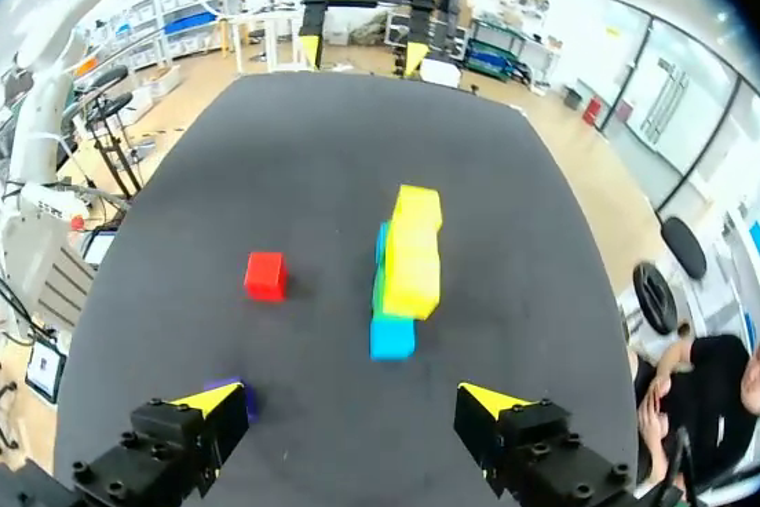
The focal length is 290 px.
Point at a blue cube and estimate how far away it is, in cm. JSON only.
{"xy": [394, 336], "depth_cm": 21.3}
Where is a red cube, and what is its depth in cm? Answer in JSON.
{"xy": [265, 274], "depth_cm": 22.9}
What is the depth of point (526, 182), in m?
0.376
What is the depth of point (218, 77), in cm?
217.1
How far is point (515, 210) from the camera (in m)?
0.340
